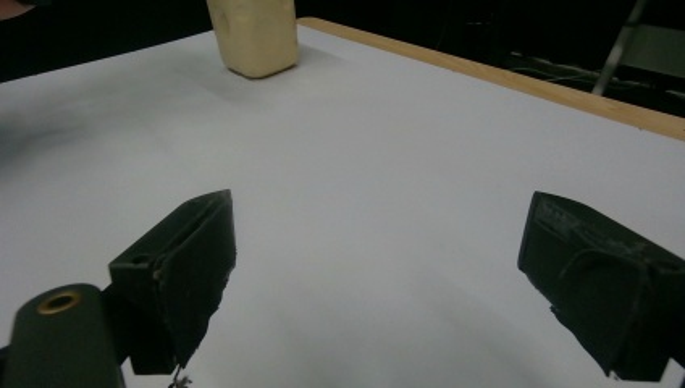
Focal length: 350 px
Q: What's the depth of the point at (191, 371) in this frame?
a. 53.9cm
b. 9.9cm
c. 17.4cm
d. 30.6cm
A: c. 17.4cm
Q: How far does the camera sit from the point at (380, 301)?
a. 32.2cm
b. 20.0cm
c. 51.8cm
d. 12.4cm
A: b. 20.0cm
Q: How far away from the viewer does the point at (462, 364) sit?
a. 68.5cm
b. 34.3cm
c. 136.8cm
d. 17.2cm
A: d. 17.2cm
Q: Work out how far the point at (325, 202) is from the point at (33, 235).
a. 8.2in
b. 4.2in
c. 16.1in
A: a. 8.2in
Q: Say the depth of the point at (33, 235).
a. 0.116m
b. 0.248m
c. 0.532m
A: b. 0.248m
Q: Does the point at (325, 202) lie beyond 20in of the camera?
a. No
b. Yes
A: a. No
